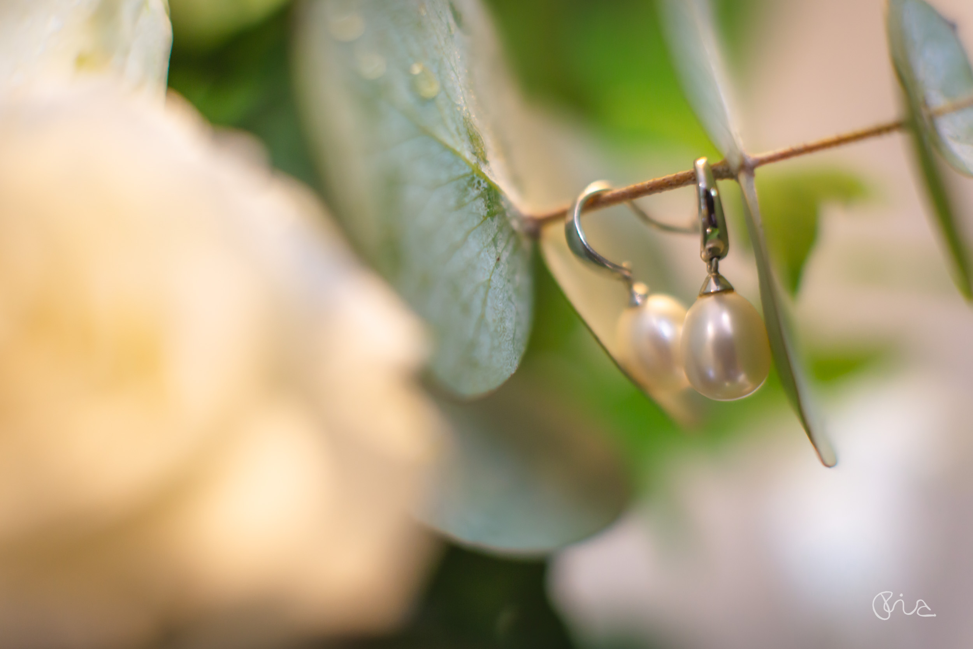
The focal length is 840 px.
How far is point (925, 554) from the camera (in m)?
0.12
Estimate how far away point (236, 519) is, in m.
0.10
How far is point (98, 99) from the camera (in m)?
0.09
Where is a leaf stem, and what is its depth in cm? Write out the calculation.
Pixel: (716, 167)
Endpoints: (526, 223), (952, 109)
Span in pixels = √((952 - 526)² + (223 - 109)²) = 441 px
True span ≈ 4.1 cm
Depth = focal length × true span / span in pixels = 840 × 4.1 / 441 = 7.8 cm
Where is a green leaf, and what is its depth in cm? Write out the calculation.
Pixel: (782, 326)
Endpoints: (742, 174), (823, 463)
Span in pixels = √((823 - 742)² + (463 - 174)²) = 300 px
True span ≈ 2.5 cm
Depth = focal length × true span / span in pixels = 840 × 2.5 / 300 = 7.0 cm
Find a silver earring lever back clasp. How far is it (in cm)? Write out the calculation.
Pixel: (711, 228)
Endpoints: (705, 158), (717, 292)
Span in pixels = √((717 - 705)² + (292 - 158)²) = 135 px
True span ≈ 1.2 cm
Depth = focal length × true span / span in pixels = 840 × 1.2 / 135 = 7.5 cm
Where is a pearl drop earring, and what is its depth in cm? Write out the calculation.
Pixel: (722, 315)
Endpoints: (703, 158), (730, 399)
Span in pixels = √((730 - 703)² + (399 - 158)²) = 243 px
True span ≈ 2.2 cm
Depth = focal length × true span / span in pixels = 840 × 2.2 / 243 = 7.6 cm
